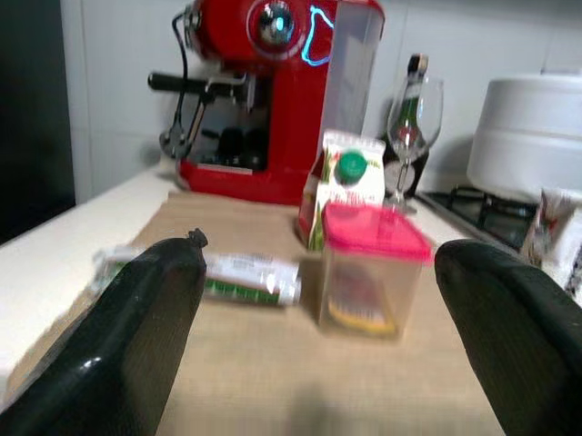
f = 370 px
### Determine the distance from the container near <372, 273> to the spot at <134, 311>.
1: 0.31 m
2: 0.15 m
2

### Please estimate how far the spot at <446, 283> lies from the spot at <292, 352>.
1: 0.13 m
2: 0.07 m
1

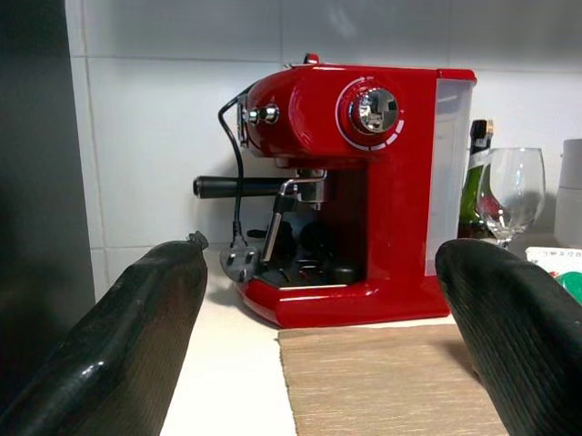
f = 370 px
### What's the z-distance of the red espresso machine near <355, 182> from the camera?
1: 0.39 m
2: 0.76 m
1

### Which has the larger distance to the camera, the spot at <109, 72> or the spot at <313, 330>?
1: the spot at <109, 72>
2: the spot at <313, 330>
1

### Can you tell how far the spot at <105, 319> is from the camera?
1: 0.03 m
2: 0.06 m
2

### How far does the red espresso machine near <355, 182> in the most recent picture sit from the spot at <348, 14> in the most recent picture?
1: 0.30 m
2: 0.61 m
1

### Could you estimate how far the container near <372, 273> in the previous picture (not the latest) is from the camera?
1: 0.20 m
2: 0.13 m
1

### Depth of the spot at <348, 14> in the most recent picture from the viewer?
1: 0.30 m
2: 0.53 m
2

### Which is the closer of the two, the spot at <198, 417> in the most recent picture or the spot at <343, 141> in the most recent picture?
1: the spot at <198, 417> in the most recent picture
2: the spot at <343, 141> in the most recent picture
1

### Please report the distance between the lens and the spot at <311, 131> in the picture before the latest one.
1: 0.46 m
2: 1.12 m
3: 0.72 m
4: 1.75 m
1

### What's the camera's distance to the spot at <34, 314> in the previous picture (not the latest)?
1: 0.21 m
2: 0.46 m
1

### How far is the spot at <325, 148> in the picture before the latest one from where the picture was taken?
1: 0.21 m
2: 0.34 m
2

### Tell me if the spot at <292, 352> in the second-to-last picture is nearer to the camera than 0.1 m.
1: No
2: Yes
1

